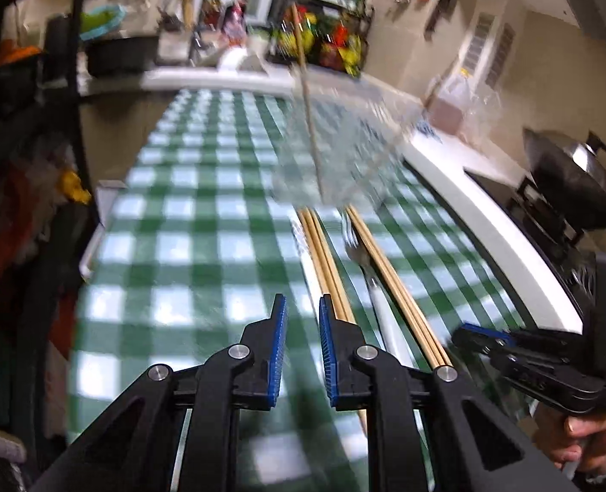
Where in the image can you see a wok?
(573, 180)

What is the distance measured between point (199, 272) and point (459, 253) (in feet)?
1.090

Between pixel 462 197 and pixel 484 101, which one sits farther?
pixel 484 101

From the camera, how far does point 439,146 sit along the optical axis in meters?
0.551

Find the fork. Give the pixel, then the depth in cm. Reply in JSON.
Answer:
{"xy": [372, 282], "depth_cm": 24.3}

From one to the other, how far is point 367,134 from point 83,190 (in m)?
0.821

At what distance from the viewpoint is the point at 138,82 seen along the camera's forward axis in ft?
1.567

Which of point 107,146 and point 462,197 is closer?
point 462,197

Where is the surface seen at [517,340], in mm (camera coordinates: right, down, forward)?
(183, 84, 158)

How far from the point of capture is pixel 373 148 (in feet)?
0.897

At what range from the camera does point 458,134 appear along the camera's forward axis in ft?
2.494

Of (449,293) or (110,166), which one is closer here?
(449,293)

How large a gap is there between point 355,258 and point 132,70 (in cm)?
67.3

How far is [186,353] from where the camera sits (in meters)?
0.157

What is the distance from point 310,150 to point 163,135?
0.269 meters

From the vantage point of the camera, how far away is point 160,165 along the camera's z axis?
0.300m

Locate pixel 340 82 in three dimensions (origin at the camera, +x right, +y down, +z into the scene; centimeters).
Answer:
(3.5, -15.2, 20.9)

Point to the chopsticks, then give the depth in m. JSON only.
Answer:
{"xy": [325, 257], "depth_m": 0.253}

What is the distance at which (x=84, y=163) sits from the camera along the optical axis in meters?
0.563

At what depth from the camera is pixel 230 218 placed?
263 mm
